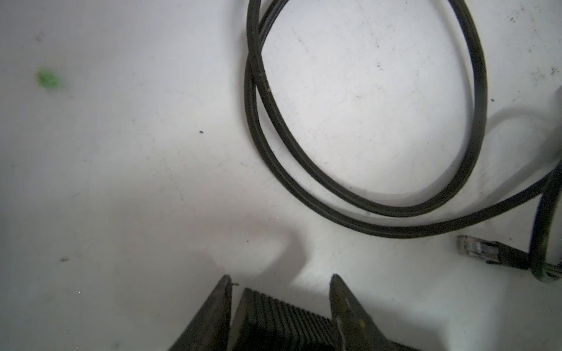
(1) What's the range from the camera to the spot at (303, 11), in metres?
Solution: 0.126 metres.
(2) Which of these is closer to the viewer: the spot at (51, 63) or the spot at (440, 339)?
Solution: The spot at (51, 63).
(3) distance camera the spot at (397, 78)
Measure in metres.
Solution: 0.135 metres.
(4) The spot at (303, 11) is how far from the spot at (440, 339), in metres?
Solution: 0.212 metres.
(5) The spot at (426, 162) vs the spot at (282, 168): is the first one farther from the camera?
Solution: Yes.
